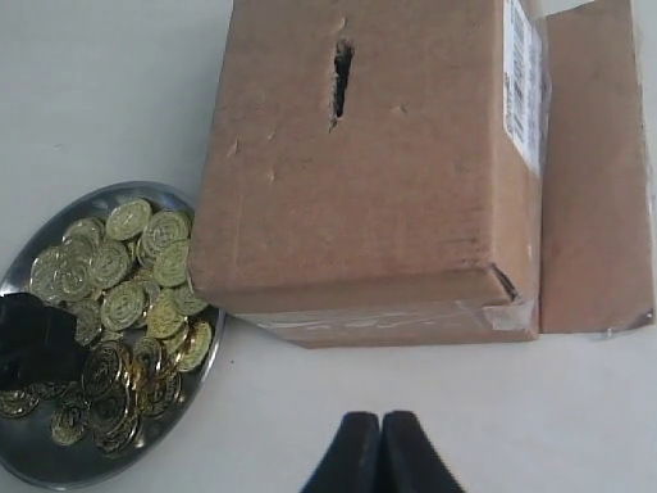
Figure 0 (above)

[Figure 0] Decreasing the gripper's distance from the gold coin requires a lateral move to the left.
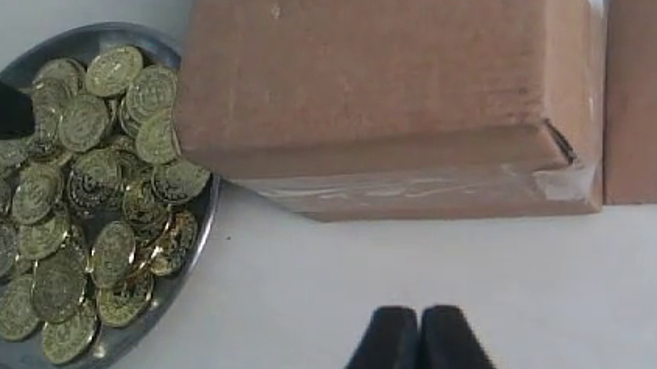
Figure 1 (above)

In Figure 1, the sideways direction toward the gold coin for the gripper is left.
